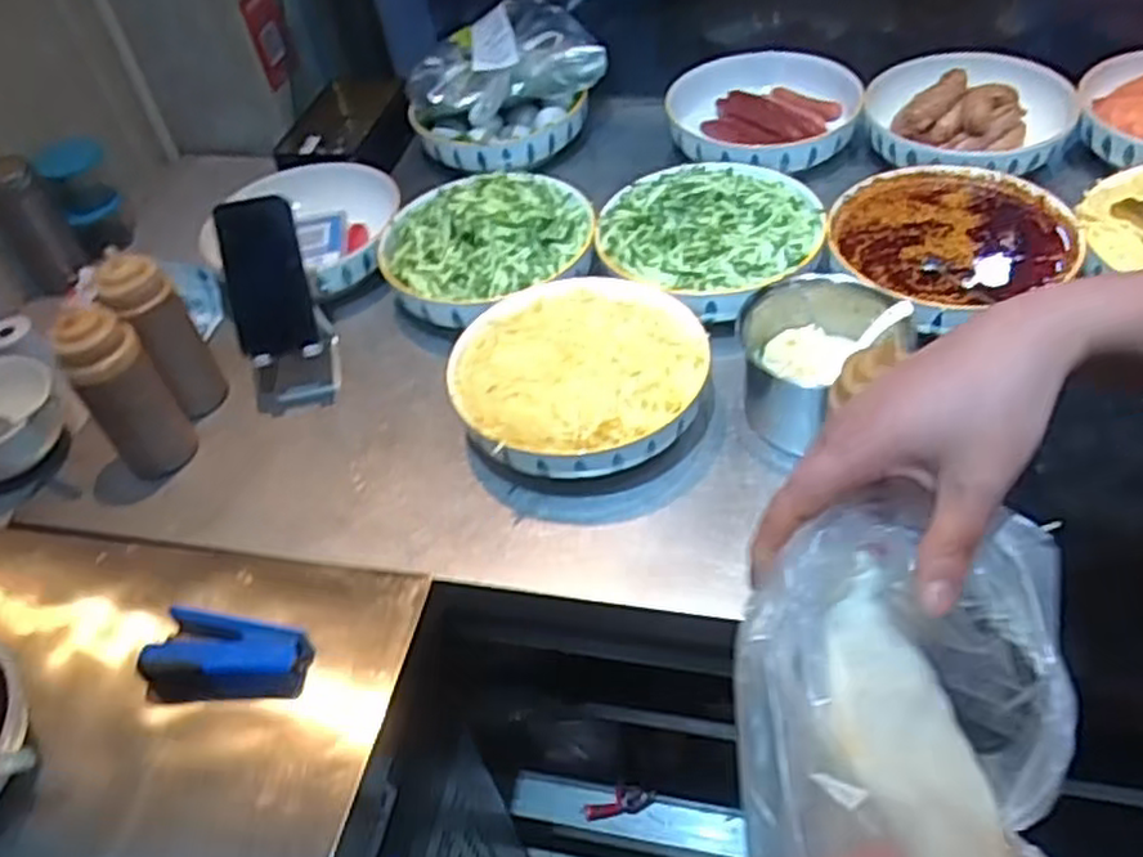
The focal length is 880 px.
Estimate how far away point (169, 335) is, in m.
0.811
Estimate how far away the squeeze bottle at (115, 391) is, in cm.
80.1
